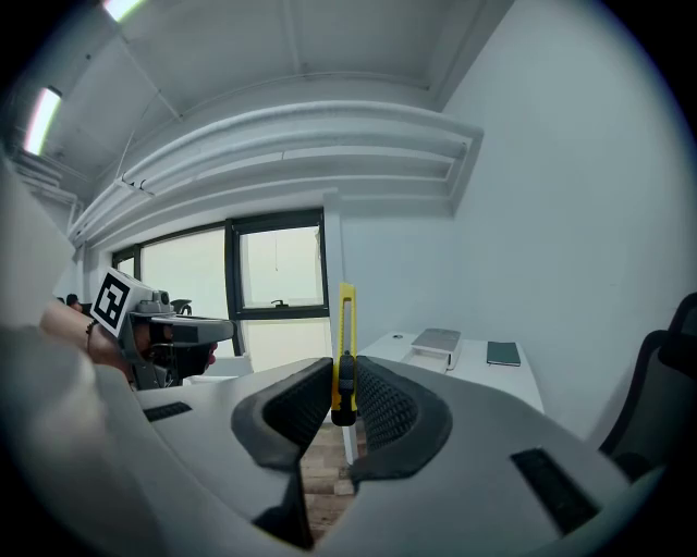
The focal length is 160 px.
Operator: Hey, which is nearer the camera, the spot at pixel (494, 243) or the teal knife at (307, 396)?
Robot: I'd need a view that shows the teal knife, and this one doesn't.
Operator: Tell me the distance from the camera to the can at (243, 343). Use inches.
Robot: I'd need a view that shows the can, and this one doesn't.
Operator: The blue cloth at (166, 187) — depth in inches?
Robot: I can't tell, because I don't see any blue cloth.
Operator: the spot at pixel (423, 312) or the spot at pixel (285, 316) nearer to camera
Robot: The spot at pixel (423, 312)
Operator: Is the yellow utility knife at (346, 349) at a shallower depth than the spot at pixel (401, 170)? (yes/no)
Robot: Yes
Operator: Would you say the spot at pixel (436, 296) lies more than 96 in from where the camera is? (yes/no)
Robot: No
